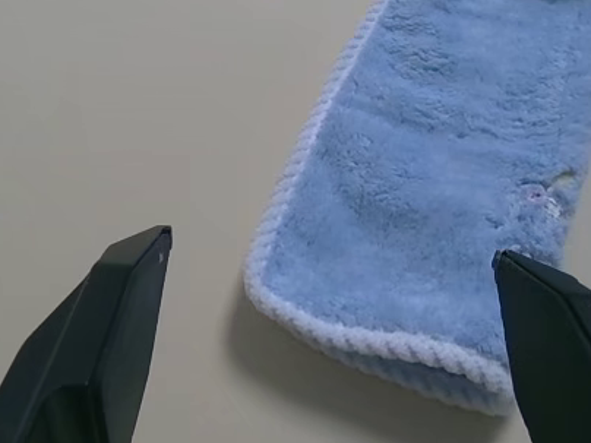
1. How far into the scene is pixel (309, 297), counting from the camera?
roughly 20.2 cm
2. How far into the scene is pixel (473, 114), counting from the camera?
roughly 24.3 cm
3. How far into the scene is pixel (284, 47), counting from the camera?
roughly 29.2 cm
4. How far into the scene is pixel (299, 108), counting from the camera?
roughly 27.0 cm
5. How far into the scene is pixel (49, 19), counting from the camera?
roughly 32.1 cm
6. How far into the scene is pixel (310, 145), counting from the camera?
roughly 24.4 cm
